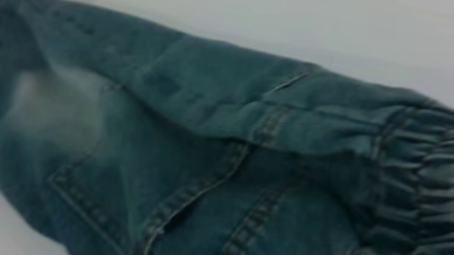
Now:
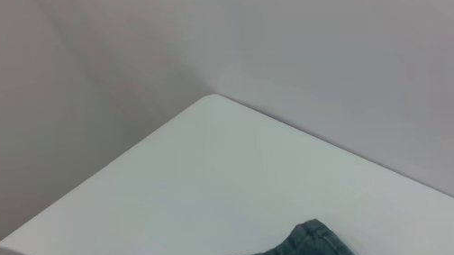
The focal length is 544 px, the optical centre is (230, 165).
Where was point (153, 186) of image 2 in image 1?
out of view
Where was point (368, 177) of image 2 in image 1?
out of view
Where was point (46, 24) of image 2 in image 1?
out of view
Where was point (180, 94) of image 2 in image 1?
out of view
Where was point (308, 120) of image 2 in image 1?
out of view
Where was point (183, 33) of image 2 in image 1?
out of view
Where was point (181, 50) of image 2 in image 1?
out of view
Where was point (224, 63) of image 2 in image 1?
out of view
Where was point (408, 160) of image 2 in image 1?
out of view
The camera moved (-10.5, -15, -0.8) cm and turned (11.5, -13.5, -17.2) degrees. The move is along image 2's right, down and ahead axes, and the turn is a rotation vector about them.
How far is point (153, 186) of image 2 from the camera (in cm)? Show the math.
Match in image 1: out of view, so can't triangulate
Depth by eye ≈ 78.8 cm
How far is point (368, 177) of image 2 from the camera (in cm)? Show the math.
Match in image 1: out of view, so can't triangulate
Depth by eye ≈ 62.4 cm
